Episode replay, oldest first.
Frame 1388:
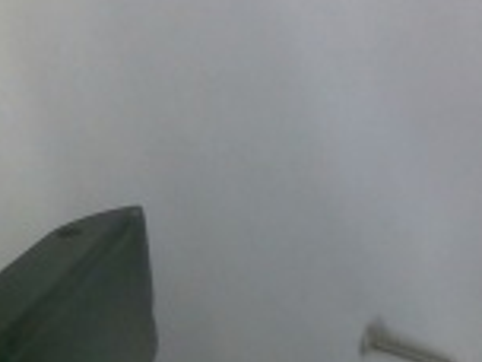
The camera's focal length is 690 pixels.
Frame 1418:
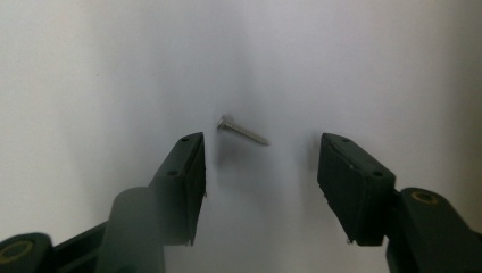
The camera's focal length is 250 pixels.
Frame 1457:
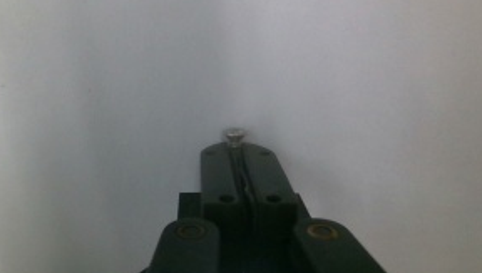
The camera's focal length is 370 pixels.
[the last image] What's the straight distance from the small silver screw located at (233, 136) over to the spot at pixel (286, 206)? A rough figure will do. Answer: approx. 4 centimeters
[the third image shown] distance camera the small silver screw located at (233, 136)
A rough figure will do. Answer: approx. 11 centimeters
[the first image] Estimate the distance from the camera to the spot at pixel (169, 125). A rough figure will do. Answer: approx. 17 centimeters
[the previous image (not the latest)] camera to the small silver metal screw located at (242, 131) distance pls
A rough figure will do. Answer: approx. 11 centimeters
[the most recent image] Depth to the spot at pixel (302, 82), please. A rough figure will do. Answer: approx. 10 centimeters
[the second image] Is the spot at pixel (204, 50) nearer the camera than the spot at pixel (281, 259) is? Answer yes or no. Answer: yes
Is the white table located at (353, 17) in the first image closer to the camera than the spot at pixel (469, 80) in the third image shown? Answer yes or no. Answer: no
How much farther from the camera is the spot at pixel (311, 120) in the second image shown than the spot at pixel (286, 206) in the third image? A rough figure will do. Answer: 4 centimeters
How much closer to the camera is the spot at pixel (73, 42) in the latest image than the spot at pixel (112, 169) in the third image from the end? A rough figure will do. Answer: 8 centimeters
